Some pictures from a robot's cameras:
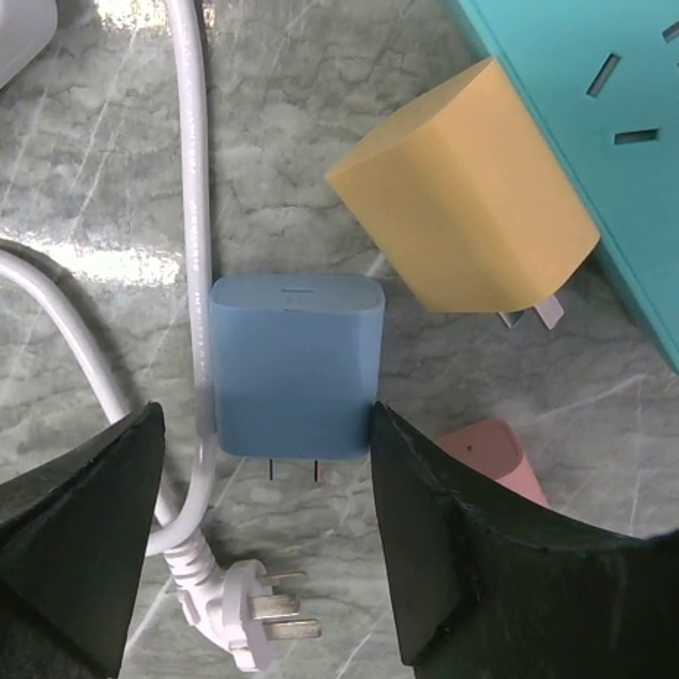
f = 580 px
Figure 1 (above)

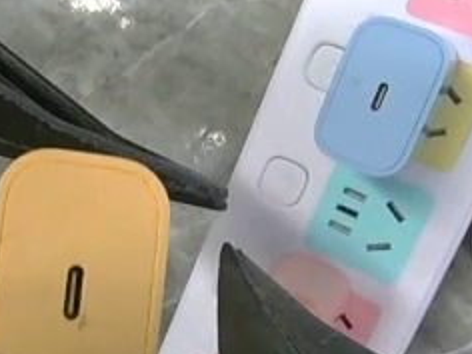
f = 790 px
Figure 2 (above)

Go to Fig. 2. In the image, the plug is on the right.
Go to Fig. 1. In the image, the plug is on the left.
